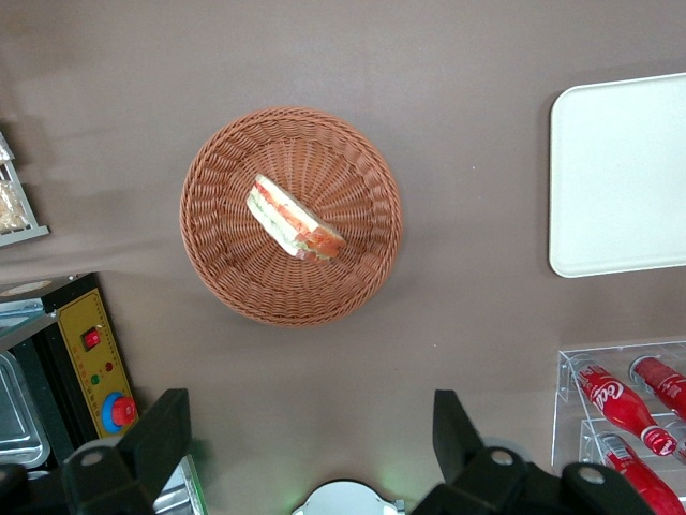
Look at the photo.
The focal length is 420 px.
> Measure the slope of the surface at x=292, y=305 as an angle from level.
57°
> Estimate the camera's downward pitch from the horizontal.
75°
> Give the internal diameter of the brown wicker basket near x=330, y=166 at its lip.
273 mm
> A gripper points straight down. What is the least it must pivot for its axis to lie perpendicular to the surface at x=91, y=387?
90°
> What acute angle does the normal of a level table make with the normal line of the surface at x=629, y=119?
0°
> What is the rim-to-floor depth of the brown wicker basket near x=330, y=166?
45 mm
